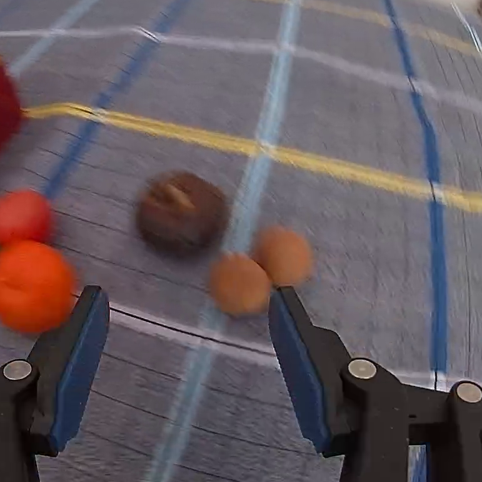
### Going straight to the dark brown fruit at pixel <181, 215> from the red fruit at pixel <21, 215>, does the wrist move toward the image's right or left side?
Right.

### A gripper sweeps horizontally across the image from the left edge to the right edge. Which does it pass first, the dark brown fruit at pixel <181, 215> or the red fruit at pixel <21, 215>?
The red fruit.

